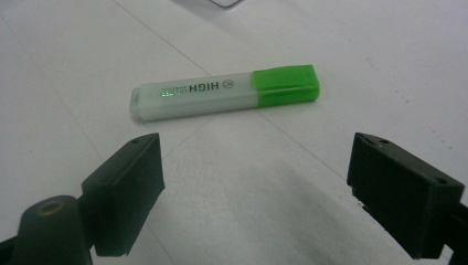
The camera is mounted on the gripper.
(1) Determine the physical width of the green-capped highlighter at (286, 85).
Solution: 2.2 cm
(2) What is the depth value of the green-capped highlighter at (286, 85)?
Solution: 15.1 cm
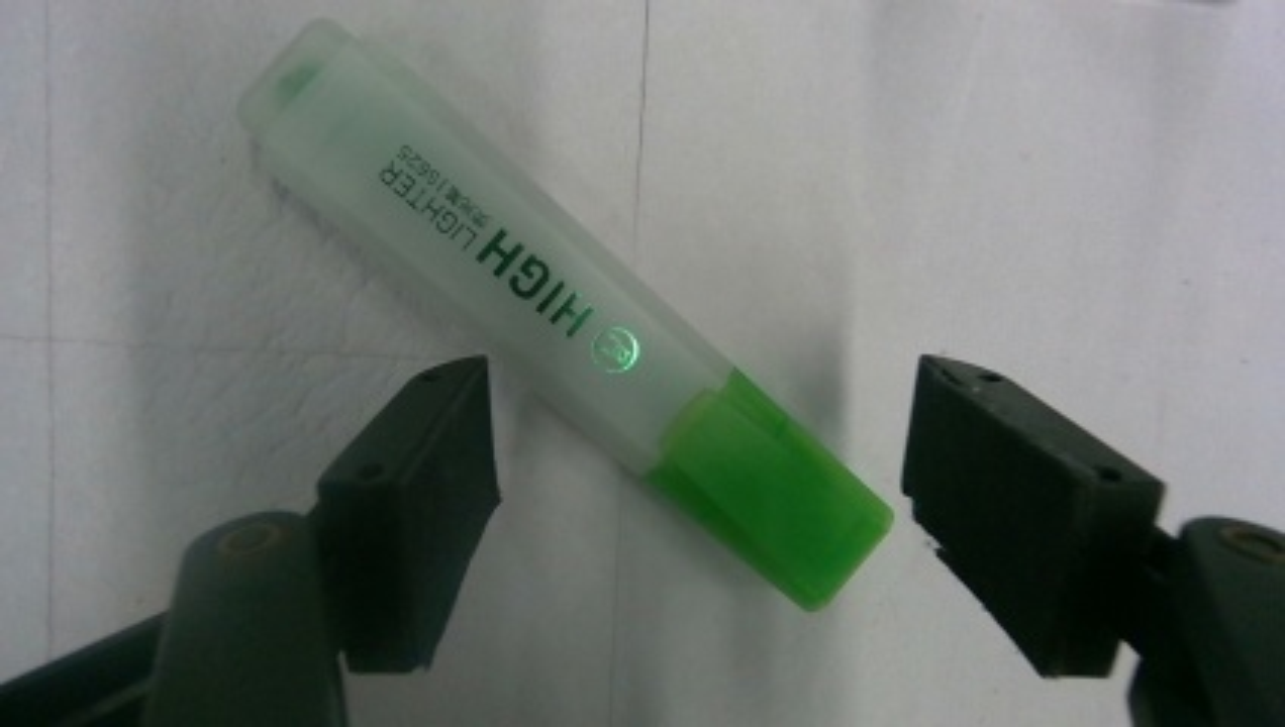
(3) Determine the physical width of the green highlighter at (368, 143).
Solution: 2.2 cm
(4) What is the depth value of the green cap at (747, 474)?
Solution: 10.8 cm
